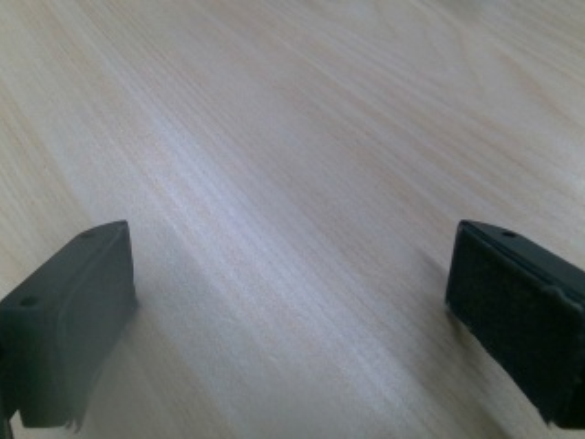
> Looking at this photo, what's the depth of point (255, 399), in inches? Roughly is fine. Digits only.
4
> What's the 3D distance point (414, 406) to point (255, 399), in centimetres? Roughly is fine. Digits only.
4
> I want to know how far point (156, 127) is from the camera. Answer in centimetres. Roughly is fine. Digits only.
13
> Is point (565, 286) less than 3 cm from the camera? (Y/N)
N
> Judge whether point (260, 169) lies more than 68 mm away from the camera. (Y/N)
Y
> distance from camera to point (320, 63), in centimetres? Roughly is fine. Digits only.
15
